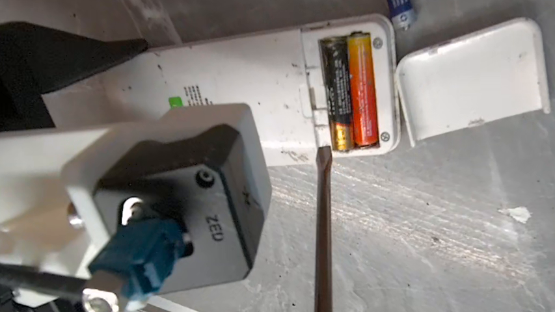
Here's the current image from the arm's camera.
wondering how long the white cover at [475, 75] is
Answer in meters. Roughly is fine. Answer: Estimated 0.06 meters.
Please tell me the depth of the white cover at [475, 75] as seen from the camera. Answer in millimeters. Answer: Somewhere near 180 millimeters.
